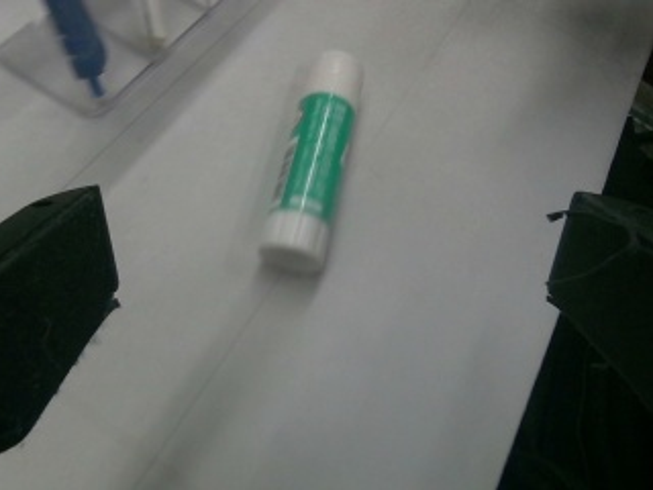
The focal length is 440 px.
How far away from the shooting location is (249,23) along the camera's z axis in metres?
0.22

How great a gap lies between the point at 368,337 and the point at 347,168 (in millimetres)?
77

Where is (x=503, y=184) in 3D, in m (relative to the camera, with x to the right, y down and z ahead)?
(0.084, -0.029, 0.216)

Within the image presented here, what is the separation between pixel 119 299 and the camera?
0.16 metres

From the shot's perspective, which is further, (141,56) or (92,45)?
(141,56)

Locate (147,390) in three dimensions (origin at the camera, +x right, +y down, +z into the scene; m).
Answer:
(-0.062, 0.051, 0.150)

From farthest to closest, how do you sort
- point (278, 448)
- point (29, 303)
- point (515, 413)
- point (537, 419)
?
point (537, 419) → point (515, 413) → point (278, 448) → point (29, 303)

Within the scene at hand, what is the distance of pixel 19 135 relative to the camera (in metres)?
0.18

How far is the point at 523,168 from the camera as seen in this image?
0.731 ft

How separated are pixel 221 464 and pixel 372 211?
11.5 cm

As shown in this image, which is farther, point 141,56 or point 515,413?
point 141,56

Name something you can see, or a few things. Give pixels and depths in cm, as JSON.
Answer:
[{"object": "glue stick", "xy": [309, 162], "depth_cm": 17.2}]

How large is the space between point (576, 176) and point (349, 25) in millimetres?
140

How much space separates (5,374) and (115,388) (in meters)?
0.10

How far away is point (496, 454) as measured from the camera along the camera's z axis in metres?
0.17

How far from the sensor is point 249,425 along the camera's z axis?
153 millimetres

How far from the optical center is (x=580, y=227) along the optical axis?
0.266 ft

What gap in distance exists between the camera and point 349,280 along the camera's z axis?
18.1cm
